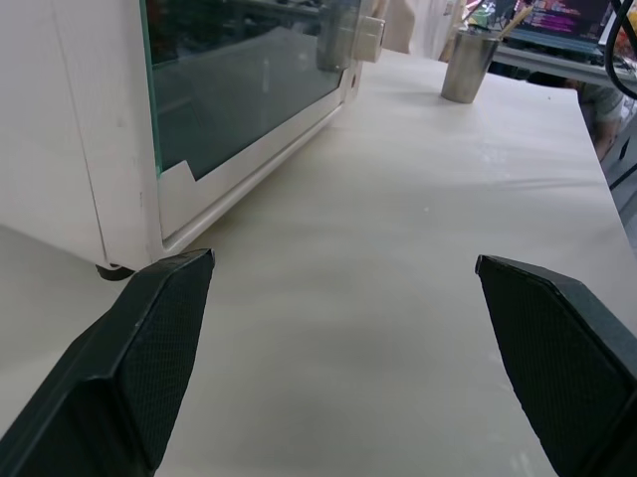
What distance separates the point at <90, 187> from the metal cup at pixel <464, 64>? roughly 47.8 centimeters
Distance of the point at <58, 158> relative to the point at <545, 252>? roughly 25.4 centimeters
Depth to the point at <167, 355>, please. roughly 7.1 centimeters
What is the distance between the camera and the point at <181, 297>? roughly 7.9 centimeters
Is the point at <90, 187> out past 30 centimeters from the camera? no
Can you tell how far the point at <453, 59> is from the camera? roughly 49.4 centimeters
